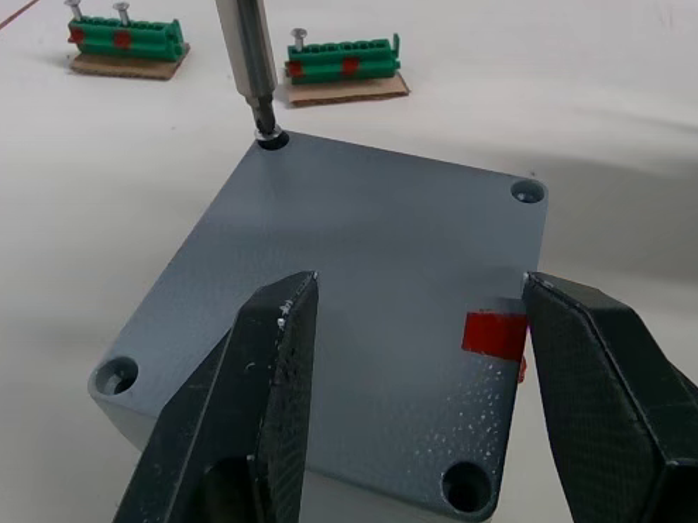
Input: Which has the lower depth value, the spot at pixel (406, 189) or the spot at pixel (357, 410)?
Output: The spot at pixel (357, 410)
Input: depth of the spot at pixel (312, 216)
Report lengths in mm.
Output: 120 millimetres
Input: Depth reading at the spot at pixel (690, 138)? Report lengths in mm.
Output: 222 millimetres
Input: Q: distance between the spot at pixel (444, 505) and the spot at pixel (406, 189)? Report lengths in mm.
Output: 67 millimetres
Input: What distance is there between the spot at pixel (312, 216) and the spot at pixel (120, 395)? Report lengths in mm.
Output: 51 millimetres
Input: Is it the case that the spot at pixel (120, 395) lies farther from the camera than the spot at pixel (530, 234)?
Output: No
